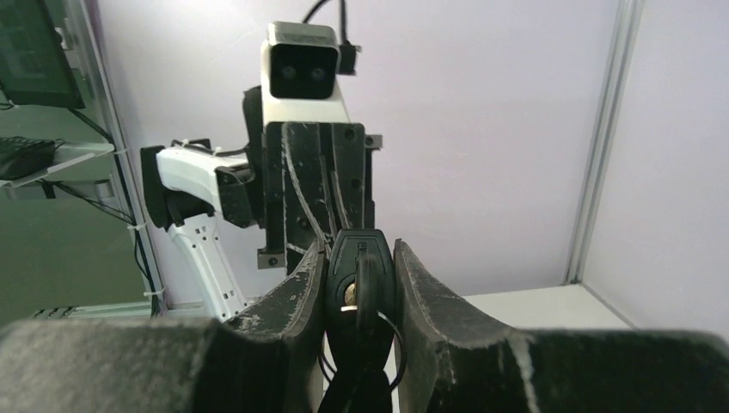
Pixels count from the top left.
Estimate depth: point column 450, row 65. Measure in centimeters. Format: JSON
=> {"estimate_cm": 74.4}
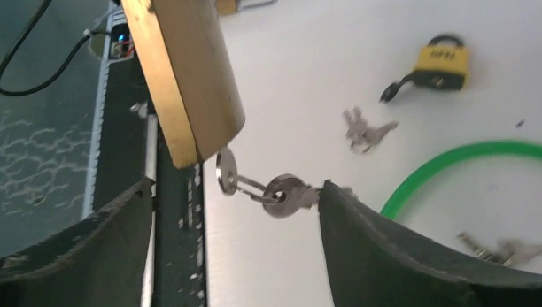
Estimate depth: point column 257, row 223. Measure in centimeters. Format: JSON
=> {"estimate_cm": 35.9}
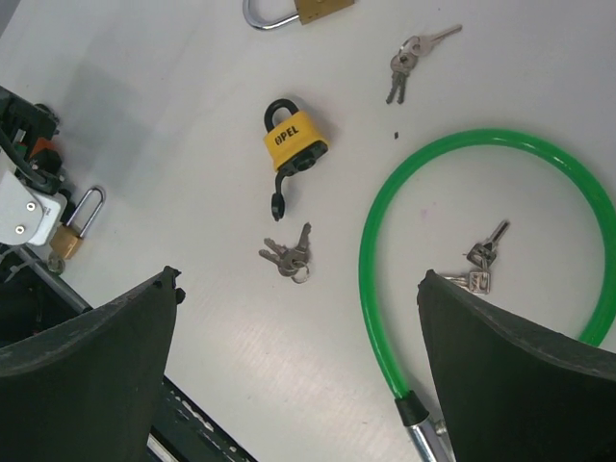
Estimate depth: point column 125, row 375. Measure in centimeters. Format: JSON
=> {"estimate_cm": 10.1}
